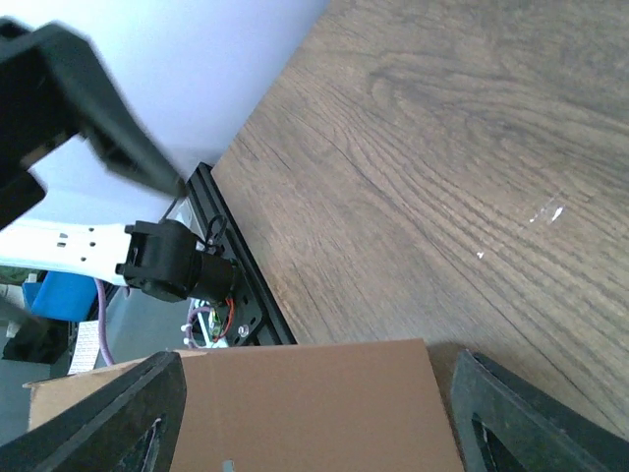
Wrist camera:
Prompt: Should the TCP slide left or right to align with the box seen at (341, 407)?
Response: right

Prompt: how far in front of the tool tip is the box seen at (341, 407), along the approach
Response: 7.7 centimeters

